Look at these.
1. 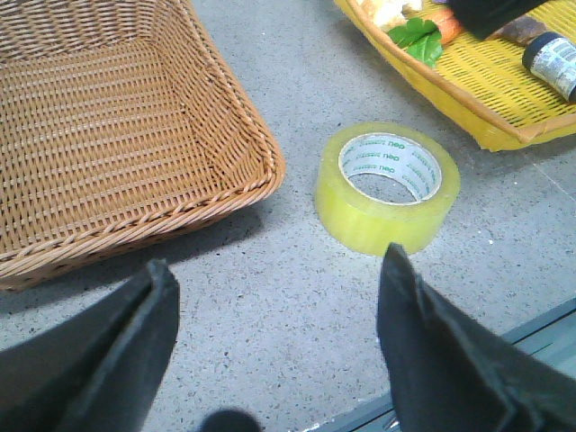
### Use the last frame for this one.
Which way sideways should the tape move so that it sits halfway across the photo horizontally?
left

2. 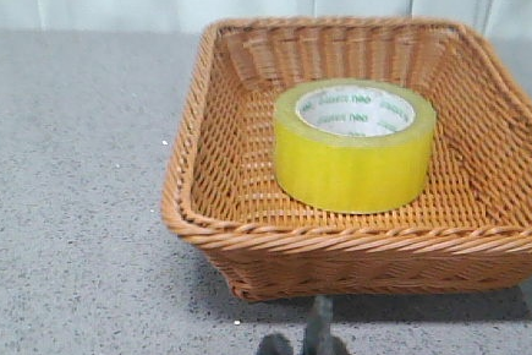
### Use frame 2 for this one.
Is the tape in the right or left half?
right

